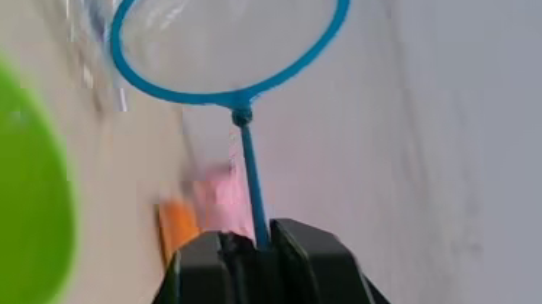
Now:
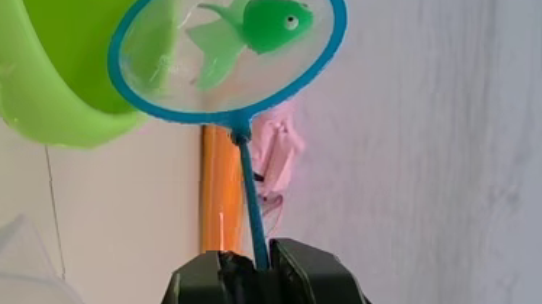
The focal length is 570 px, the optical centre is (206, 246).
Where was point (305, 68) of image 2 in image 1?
moved
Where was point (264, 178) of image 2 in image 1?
out of view
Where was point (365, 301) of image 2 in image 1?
on the gripper
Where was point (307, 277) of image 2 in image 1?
on the gripper
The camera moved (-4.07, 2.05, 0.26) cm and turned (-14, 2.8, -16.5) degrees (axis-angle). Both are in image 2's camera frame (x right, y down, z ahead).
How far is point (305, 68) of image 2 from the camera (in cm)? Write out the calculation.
Match in image 1: it moved, so can't triangulate
Depth by eye ≈ 16.6 cm
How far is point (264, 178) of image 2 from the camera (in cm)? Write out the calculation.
Match in image 1: out of view, so can't triangulate
Depth by eye ≈ 63.4 cm
